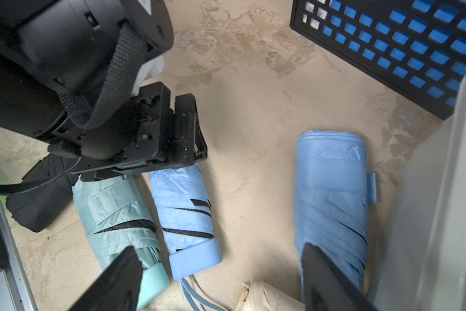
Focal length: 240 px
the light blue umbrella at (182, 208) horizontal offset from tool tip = 1.7 in left.
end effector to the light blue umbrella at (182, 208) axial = 5.2 in.
